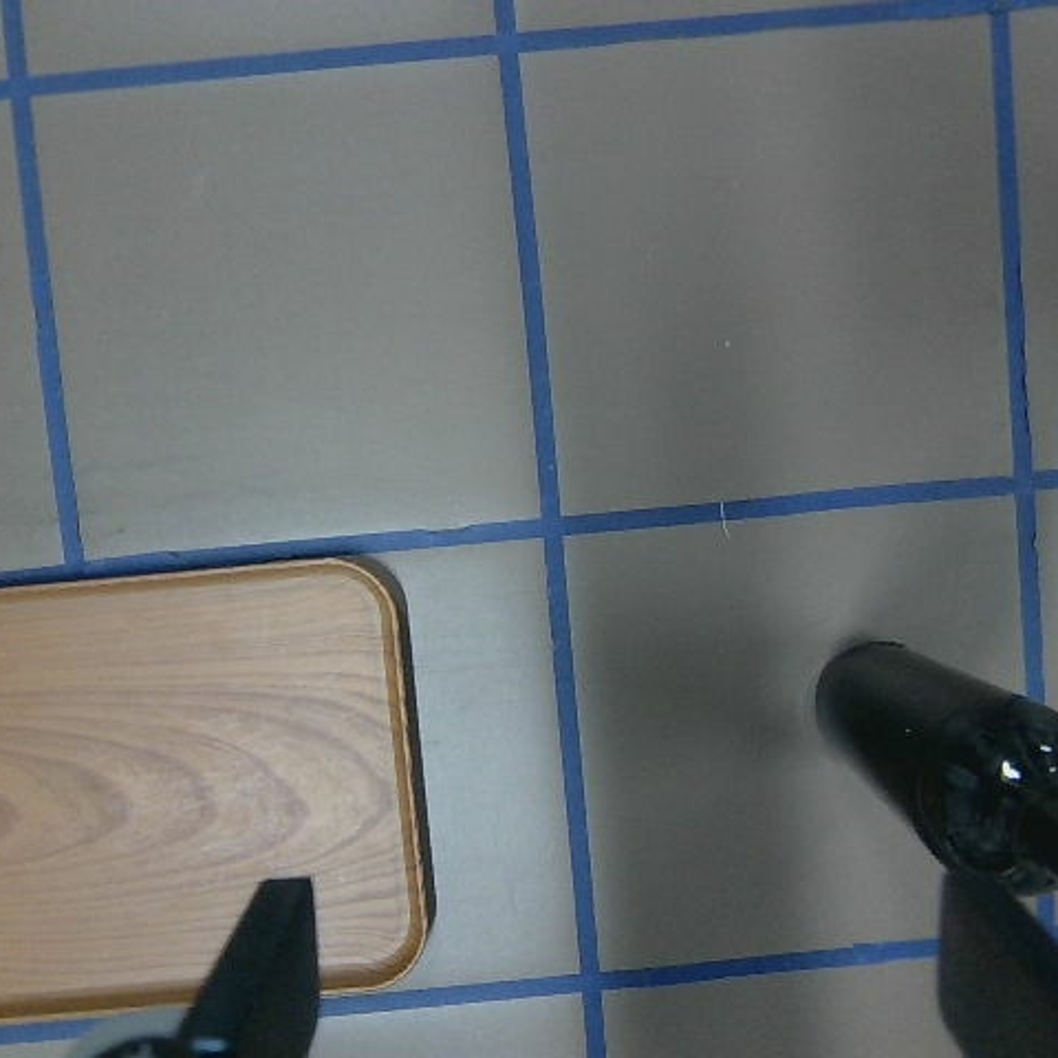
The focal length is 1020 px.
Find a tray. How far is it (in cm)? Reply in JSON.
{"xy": [120, 781], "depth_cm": 52.1}
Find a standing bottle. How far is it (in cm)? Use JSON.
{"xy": [1010, 781], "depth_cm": 35.4}
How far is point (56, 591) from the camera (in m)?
0.515
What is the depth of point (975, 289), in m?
0.513
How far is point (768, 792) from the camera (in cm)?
52.7
